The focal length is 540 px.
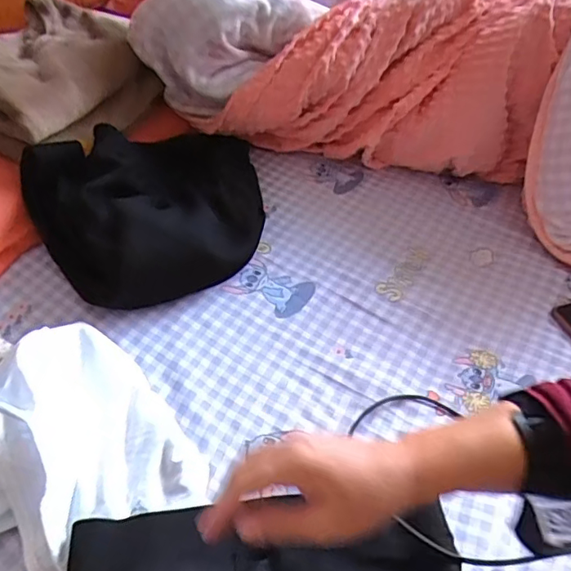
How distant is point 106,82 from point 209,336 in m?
0.46

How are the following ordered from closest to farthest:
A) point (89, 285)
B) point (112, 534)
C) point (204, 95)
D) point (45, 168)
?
point (112, 534)
point (89, 285)
point (45, 168)
point (204, 95)

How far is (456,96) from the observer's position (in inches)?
36.10

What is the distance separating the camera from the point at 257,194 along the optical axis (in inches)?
34.15

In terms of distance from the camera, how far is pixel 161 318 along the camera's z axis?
0.70 m

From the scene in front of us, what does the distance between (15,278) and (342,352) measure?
1.470ft

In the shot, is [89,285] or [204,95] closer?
[89,285]

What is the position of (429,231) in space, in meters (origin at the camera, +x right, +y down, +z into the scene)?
(0.232, -0.087, 0.881)

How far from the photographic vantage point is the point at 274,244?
831 millimetres

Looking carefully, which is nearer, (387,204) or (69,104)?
(69,104)

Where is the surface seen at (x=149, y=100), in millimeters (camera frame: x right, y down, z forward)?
(-238, -324, 939)

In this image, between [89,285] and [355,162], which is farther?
[355,162]

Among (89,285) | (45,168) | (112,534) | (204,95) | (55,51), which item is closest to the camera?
(112,534)

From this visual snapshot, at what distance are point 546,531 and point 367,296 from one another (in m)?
0.45

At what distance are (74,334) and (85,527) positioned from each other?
221 mm

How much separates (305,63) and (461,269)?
42.2 cm

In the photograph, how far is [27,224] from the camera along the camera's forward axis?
76.4cm

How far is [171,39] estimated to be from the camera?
0.87 meters

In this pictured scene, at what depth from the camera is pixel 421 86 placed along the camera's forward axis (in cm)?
93.1

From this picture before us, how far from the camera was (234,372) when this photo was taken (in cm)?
64.4

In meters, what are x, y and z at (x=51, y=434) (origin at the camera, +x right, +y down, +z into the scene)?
(-0.226, 0.144, 0.521)

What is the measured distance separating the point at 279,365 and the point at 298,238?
0.24 metres

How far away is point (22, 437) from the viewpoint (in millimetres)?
480
